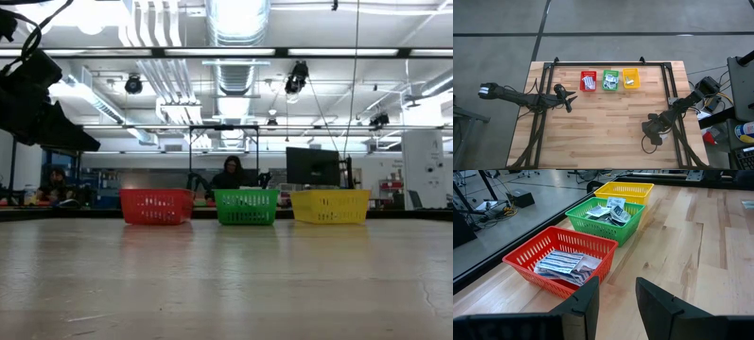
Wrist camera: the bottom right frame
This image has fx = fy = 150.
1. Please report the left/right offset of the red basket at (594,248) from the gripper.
Measured sideways from the fingers, the position of the red basket at (594,248) is 2.9 centimeters to the left.
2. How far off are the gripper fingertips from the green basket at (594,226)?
From the fingertips, the distance to the green basket at (594,226) comes to 23.2 centimeters.
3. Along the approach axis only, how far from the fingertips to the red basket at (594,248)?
Looking down the gripper's axis, the fingertips are behind the red basket at (594,248) by 16.9 centimeters.
